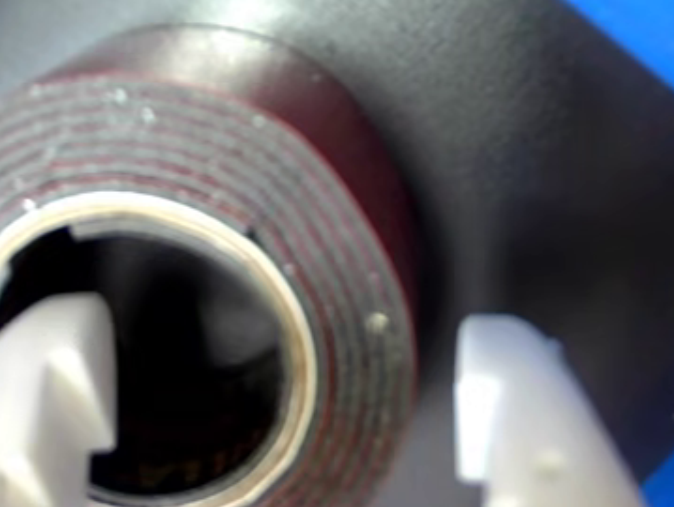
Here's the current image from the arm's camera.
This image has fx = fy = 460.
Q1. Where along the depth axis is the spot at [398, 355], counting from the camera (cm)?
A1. Roughly 10.0cm.

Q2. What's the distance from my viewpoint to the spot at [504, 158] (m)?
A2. The camera is 0.119m from the spot at [504, 158].

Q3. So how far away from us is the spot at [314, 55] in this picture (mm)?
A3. Around 120mm.

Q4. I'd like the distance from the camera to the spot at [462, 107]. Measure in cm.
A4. Around 11.7cm.

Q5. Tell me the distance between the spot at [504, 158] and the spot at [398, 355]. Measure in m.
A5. About 0.060m.

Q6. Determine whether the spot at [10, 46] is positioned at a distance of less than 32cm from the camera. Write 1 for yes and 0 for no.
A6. 1

